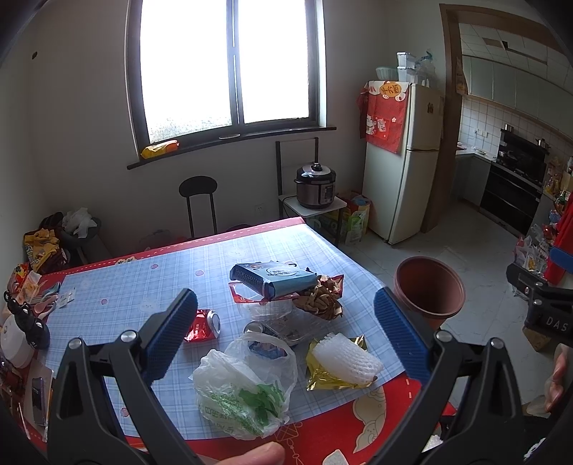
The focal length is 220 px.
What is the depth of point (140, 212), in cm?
127.5
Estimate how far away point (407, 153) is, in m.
1.37
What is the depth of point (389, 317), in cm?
9.1
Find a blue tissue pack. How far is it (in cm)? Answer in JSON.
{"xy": [272, 279], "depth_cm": 39.4}
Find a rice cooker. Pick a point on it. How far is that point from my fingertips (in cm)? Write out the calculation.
Where the fingertips would meet: at (286, 287), depth: about 13.1 cm
Rice cooker: at (315, 186), depth: about 141.6 cm
Ahead = object depth - fingertip depth = 141.6 - 13.1 = 128.5 cm
Right of the fingertips: about 18.7 cm
Down from the fingertips: about -32.1 cm
Total distance = sqrt(ahead^2 + right^2 + down^2) = sqrt(128.5^2 + 18.7^2 + (-32.1)^2) = 133.8 cm
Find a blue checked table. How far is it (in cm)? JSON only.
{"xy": [143, 279], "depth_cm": 58.8}
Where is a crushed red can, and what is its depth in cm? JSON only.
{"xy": [204, 325], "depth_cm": 42.4}
